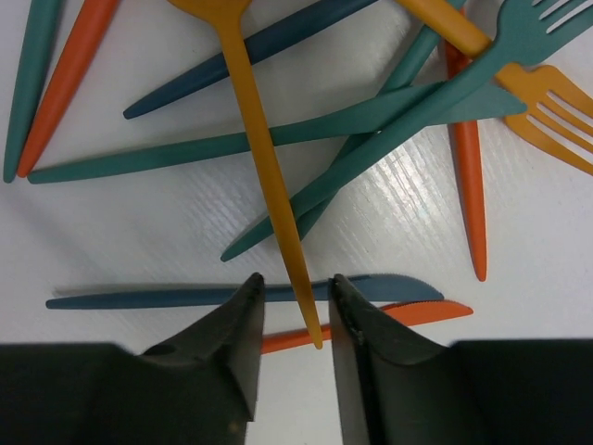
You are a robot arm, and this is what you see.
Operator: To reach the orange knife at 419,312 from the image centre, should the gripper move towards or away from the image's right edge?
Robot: towards
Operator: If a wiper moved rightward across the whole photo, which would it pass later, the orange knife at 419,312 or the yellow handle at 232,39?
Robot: the orange knife
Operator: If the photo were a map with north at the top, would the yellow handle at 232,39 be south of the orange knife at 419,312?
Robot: no
